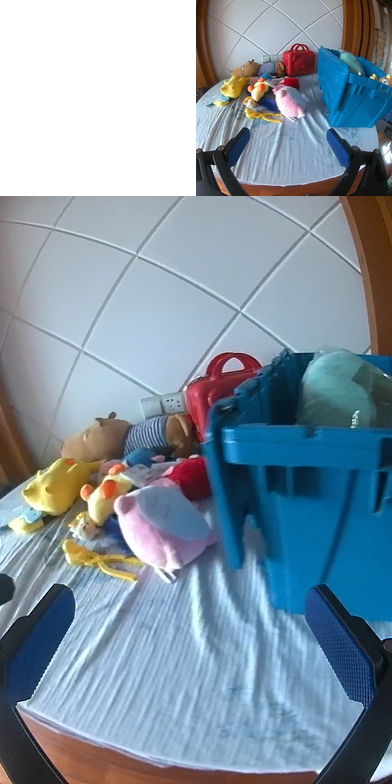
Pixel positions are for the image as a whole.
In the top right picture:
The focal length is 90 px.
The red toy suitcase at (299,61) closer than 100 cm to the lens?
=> yes
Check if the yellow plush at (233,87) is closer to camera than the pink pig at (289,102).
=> no
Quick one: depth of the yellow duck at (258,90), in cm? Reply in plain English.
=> About 50.6 cm from the camera.
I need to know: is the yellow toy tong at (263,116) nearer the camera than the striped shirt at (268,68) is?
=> yes
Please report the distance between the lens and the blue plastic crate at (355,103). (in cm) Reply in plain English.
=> 30.3 cm or so.
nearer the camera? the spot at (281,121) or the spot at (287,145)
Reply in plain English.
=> That's the spot at (287,145).
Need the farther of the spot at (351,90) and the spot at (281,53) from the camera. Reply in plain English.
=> Probably the spot at (281,53).
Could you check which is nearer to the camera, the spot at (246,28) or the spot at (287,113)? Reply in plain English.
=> The spot at (287,113) is in front.
